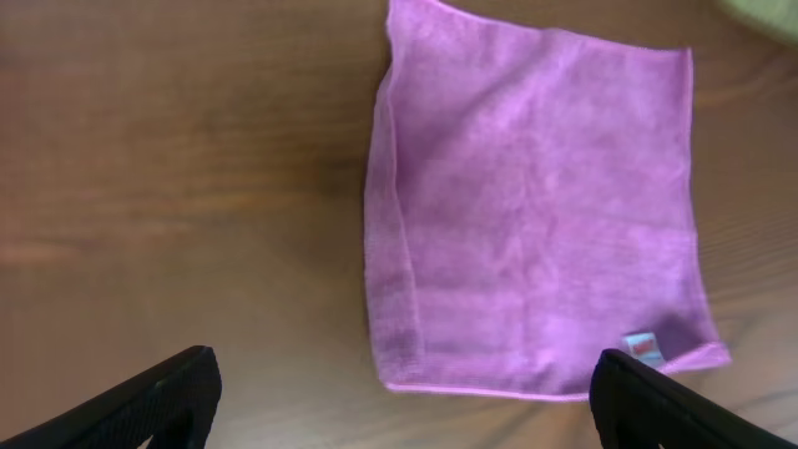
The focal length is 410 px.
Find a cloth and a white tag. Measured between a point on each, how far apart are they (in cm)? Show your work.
Cloth: pixel (533, 263), depth ≈ 30.5 cm
White tag: pixel (644, 349), depth ≈ 30.0 cm
Offset across the image ≈ 10.4 cm
Depth offset = 30.5 - 30.0 = 0.5 cm
Straight-line distance = √(offset across the image² + depth offset²) = √(10.4² + 0.5²) = 10.4 cm
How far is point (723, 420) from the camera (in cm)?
6.2
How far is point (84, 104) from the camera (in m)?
0.285
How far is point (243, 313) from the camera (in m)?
0.268
